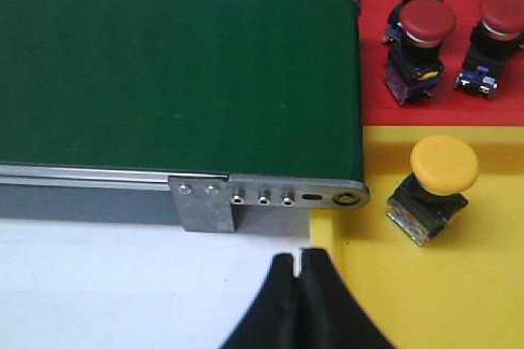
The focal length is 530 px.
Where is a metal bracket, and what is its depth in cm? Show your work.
Position in the image: (202, 197)
Endpoints: (176, 205), (229, 203)
Apparent size = sqrt((229 - 176)^2 + (205 - 203)^2) = 53 px
True size ≈ 3.3 cm
Depth = focal length * true size / apparent size = 530 * 3.3 / 53 = 33.0 cm
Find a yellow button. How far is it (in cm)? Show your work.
Position in the image: (443, 161)
Endpoints: (411, 165), (478, 165)
Apparent size = 478 - 411 = 67 px
True size ≈ 3.6 cm
Depth = focal length * true size / apparent size = 530 * 3.6 / 67 = 28.5 cm
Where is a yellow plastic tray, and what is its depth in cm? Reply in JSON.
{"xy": [457, 301], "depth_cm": 32.8}
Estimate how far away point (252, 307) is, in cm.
8.9
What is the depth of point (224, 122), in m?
0.315
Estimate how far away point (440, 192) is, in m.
0.290
